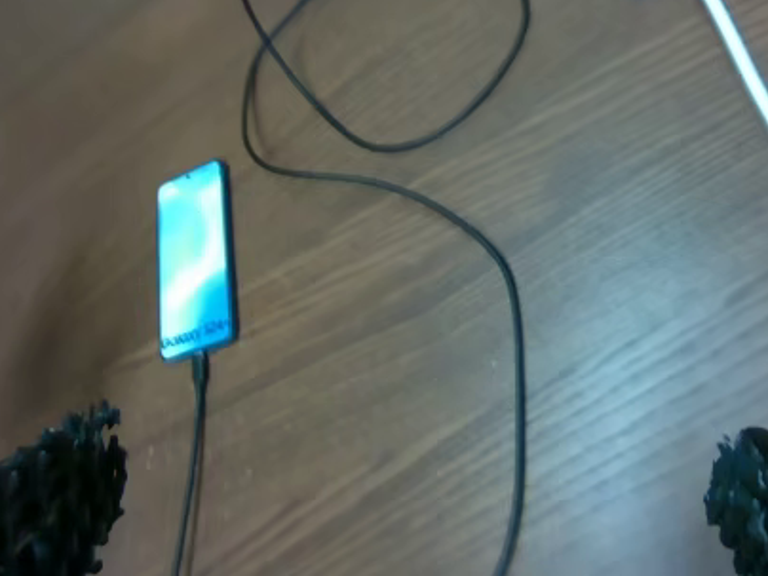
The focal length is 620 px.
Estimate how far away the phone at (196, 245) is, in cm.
53.2
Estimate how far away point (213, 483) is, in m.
0.44
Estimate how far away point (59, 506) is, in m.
0.08
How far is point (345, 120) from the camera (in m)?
0.48
